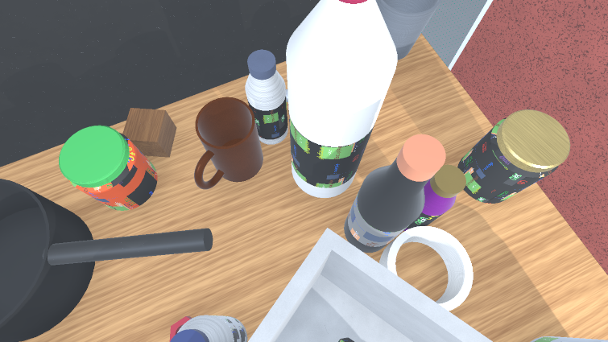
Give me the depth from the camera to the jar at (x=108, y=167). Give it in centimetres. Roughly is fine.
~39 cm
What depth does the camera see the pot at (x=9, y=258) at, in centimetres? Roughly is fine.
~44 cm
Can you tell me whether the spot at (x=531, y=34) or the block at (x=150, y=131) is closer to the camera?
the block at (x=150, y=131)
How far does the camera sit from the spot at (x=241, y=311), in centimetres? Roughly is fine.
~43 cm
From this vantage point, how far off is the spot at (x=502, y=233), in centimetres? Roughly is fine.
~47 cm
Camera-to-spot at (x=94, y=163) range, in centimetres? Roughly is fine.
~39 cm
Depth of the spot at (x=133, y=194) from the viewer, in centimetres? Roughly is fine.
~44 cm
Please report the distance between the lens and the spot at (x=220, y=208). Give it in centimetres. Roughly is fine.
~48 cm
